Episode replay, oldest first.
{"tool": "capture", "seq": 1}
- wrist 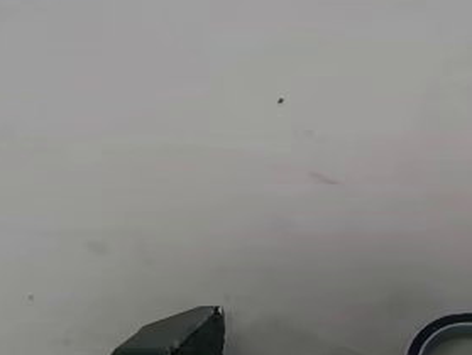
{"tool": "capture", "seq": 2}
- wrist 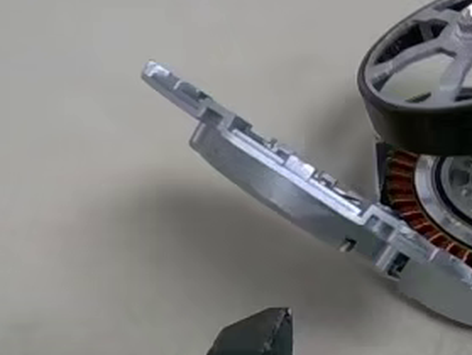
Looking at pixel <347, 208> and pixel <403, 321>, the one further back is pixel <403, 321>.
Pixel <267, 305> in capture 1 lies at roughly 107 mm from the camera.
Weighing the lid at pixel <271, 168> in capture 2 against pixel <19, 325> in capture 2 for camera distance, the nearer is the lid at pixel <271, 168> in capture 2.
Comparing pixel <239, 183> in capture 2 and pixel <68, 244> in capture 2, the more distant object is pixel <68, 244> in capture 2.
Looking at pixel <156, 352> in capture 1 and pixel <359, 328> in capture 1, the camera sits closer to pixel <156, 352> in capture 1.
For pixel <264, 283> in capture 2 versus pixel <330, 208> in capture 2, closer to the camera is pixel <330, 208> in capture 2.
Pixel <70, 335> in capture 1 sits 109 mm from the camera.
